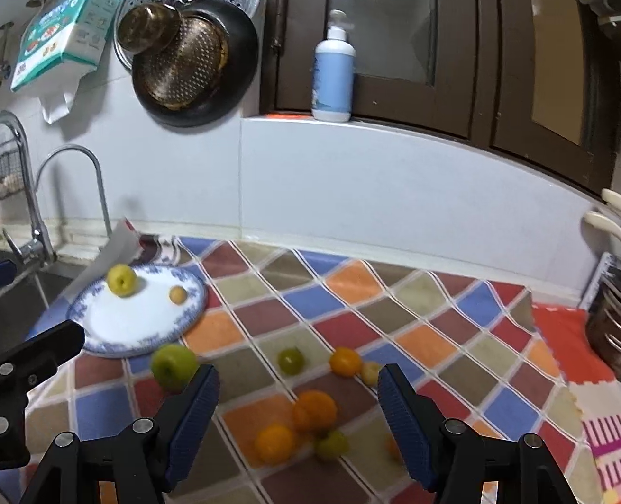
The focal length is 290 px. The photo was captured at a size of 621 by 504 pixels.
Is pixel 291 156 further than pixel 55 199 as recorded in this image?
No

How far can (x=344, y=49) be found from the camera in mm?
348

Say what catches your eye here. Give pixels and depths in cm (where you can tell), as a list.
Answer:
- dark green round fruit (291, 361): 28.4 cm
- small green fruit (331, 445): 19.6 cm
- steel sink (10, 299)
- small pale yellow fruit (371, 371)

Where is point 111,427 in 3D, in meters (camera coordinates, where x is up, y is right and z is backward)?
(-0.160, -0.189, -0.191)

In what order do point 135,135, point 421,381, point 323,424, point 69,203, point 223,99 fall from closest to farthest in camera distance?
1. point 323,424
2. point 421,381
3. point 223,99
4. point 135,135
5. point 69,203

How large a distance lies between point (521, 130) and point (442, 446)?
0.554 metres

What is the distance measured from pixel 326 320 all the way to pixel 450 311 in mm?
205

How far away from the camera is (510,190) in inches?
15.23

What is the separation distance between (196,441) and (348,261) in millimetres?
393

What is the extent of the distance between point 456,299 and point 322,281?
0.221 metres

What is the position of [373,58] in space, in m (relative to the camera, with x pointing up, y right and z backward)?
(0.328, 0.106, -0.405)

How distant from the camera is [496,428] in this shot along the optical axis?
8.83 inches

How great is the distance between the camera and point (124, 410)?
212 millimetres

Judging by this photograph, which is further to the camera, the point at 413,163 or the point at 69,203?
the point at 69,203

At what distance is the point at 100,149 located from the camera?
45.0 centimetres

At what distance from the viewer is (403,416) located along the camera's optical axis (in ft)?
0.258

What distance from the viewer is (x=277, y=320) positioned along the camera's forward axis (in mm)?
368

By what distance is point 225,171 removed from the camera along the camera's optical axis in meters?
0.448
